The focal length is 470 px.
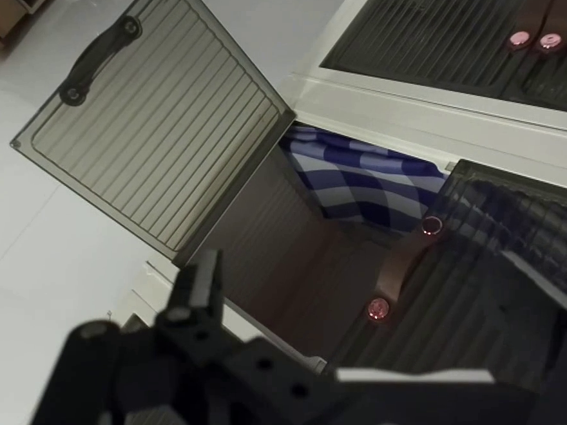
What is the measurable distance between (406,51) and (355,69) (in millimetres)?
50

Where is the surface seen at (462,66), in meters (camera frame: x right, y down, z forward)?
(0.155, -0.127, 0.421)

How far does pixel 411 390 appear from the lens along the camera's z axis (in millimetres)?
95

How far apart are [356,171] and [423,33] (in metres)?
0.152

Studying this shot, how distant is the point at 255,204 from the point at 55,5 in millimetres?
1730

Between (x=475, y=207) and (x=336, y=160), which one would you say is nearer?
(x=475, y=207)

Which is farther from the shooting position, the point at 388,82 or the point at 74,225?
the point at 74,225

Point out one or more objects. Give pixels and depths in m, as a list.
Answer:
- checked cloth [364,179]: 0.543 m
- strap handle [398,272]: 0.349 m

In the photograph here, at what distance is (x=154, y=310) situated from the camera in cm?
44.7

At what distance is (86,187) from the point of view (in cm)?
40.5

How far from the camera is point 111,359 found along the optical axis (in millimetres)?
97

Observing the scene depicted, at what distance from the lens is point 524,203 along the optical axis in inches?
14.02

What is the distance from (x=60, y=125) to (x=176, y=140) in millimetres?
103

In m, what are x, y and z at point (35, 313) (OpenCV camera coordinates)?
(-0.548, 0.223, 1.023)

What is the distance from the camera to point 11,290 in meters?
1.090

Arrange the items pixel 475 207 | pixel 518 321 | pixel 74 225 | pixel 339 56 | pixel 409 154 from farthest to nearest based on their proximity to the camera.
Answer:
pixel 74 225
pixel 339 56
pixel 409 154
pixel 475 207
pixel 518 321

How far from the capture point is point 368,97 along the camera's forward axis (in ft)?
1.486

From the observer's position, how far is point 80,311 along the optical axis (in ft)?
3.183
